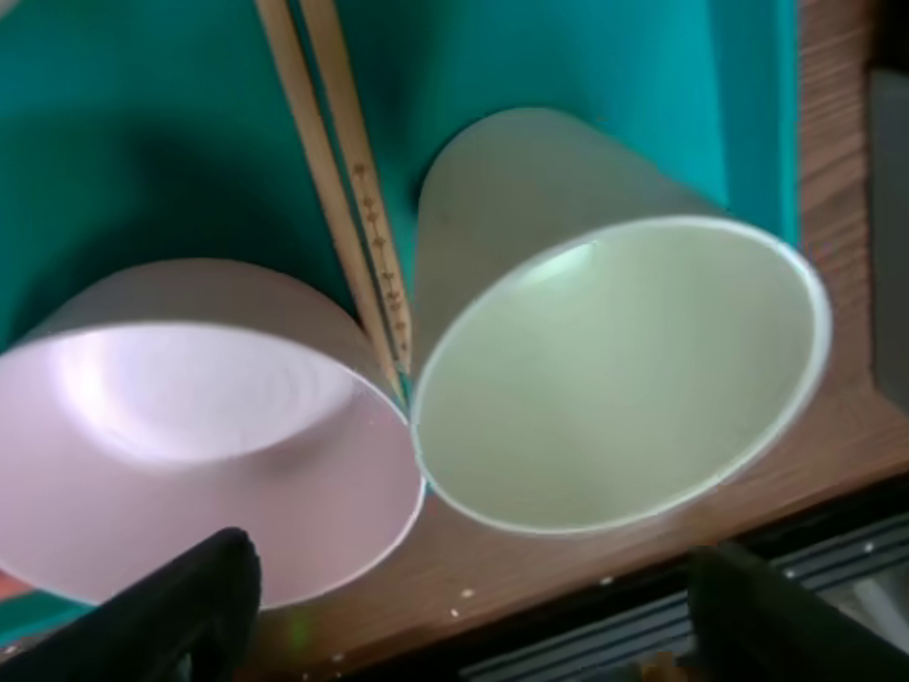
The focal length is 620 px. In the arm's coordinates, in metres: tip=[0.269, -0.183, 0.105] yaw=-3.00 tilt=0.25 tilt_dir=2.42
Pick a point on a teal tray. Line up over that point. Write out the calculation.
Teal tray: pixel (95, 131)
Going straight down, the gripper lands at: (450, 446)
Error right in the image ≈ -0.076 m
Error up in the image ≈ 0.036 m
Image right, in the arm's axes = (cos(yaw), sin(yaw)) = (cos(-3.00), sin(-3.00)) = (-0.990, -0.141)
Image up, in the arm's axes = (-sin(yaw), cos(yaw)) = (0.141, -0.990)
Move = error right × image right + error up × image up = -0.076 × (-0.990, -0.141) + 0.036 × (0.141, -0.990) = (0.080, -0.025) m
Target = tip + move = (0.269, -0.183) + (0.080, -0.025) = (0.349, -0.208) m
Distance to move = √(0.080² + (-0.025)²) = 0.084 m
Lined up before the move (within 0.02 m)? 0.084 ≥ 0.02, so no
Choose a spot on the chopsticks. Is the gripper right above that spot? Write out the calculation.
Chopsticks: pixel (351, 209)
Going straight down, the gripper lands at: (450, 446)
Error right in the image ≈ -0.017 m
Error up in the image ≈ 0.013 m
Image right, in the arm's axes = (cos(yaw), sin(yaw)) = (cos(-3.00), sin(-3.00)) = (-0.990, -0.141)
Image up, in the arm's axes = (-sin(yaw), cos(yaw)) = (0.141, -0.990)
Move = error right × image right + error up × image up = -0.017 × (-0.990, -0.141) + 0.013 × (0.141, -0.990) = (0.019, -0.010) m
Target = tip + move = (0.269, -0.183) + (0.019, -0.010) = (0.288, -0.193) m
Distance to move = √(0.019² + (-0.010)²) = 0.021 m
Lined up (within 0.02 m)? 0.021 ≥ 0.02, so no
